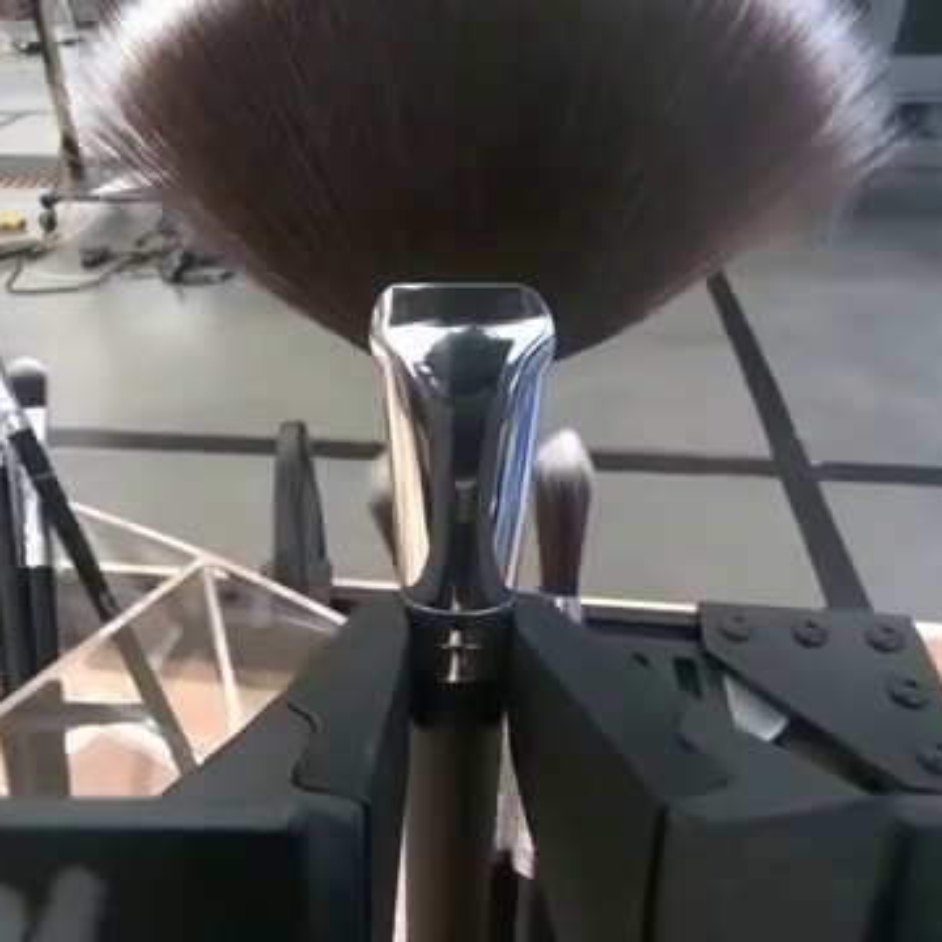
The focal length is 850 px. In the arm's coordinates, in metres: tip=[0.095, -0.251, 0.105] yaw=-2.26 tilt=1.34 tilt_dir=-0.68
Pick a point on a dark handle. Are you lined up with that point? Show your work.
Dark handle: pixel (451, 747)
Where the gripper would land if it went straight down: (455, 619)
Gap right in the image: about -0.002 m
Gap up in the image: about -0.017 m
Image right, in the arm's axes = (cos(yaw), sin(yaw)) = (cos(-2.26), sin(-2.26)) = (-0.636, -0.772)
Image up, in the arm's axes = (-sin(yaw), cos(yaw)) = (0.772, -0.636)
Move = gap right * image right + gap up * image up = -0.002 * (-0.636, -0.772) + (-0.017) * (0.772, -0.636) = (-0.012, 0.012) m
Goal = tip + move = (0.095, -0.251) + (-0.012, 0.012) = (0.083, -0.239) m
Length of the move = sqrt((-0.012)^2 + 0.012^2) = 0.017 m
Lined up (within 0.02 m)? 0.017 < 0.02, so yes
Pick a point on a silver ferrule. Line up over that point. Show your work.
Silver ferrule: pixel (456, 433)
Where the gripper would land if it went straight down: (455, 619)
Gap right in the image: about -0.002 m
Gap up in the image: about -0.004 m
Image right, in the arm's axes = (cos(yaw), sin(yaw)) = (cos(-2.26), sin(-2.26)) = (-0.636, -0.772)
Image up, in the arm's axes = (-sin(yaw), cos(yaw)) = (0.772, -0.636)
Move = gap right * image right + gap up * image up = -0.002 * (-0.636, -0.772) + (-0.004) * (0.772, -0.636) = (-0.002, 0.004) m
Goal = tip + move = (0.095, -0.251) + (-0.002, 0.004) = (0.093, -0.247) m
Length of the move = sqrt((-0.002)^2 + 0.004^2) = 0.004 m
Lined up before moving (within 0.02 m)? 0.004 < 0.02, so yes
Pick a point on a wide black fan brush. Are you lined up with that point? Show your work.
Wide black fan brush: pixel (456, 158)
Where the gripper would land if it went straight down: (455, 619)
Gap right in the image: about -0.002 m
Gap up in the image: about 0.013 m
Image right, in the arm's axes = (cos(yaw), sin(yaw)) = (cos(-2.26), sin(-2.26)) = (-0.636, -0.772)
Image up, in the arm's axes = (-sin(yaw), cos(yaw)) = (0.772, -0.636)
Move = gap right * image right + gap up * image up = -0.002 * (-0.636, -0.772) + 0.013 * (0.772, -0.636) = (0.011, -0.007) m
Goal = tip + move = (0.095, -0.251) + (0.011, -0.007) = (0.106, -0.258) m
Length of the move = sqrt(0.011^2 + (-0.007)^2) = 0.013 m
Lined up (within 0.02 m)? 0.013 < 0.02, so yes
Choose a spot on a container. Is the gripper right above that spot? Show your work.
Container: pixel (166, 642)
Where the gripper would land if it went straight down: (455, 619)
Gap right in the image: about -0.058 m
Gap up in the image: about 0.055 m, after correcting for the viewing angle (in raw pixels, the point is below the landing spot)
Image right, in the arm's axes = (cos(yaw), sin(yaw)) = (cos(-2.26), sin(-2.26)) = (-0.636, -0.772)
Image up, in the arm's axes = (-sin(yaw), cos(yaw)) = (0.772, -0.636)
Move = gap right * image right + gap up * image up = -0.058 * (-0.636, -0.772) + 0.055 * (0.772, -0.636) = (0.079, 0.010) m
Goal = tip + move = (0.095, -0.251) + (0.079, 0.010) = (0.174, -0.241) m
Length of the move = sqrt(0.079^2 + 0.010^2) = 0.080 m
Lined up (within 0.02 m)? 0.080 >= 0.02, so no
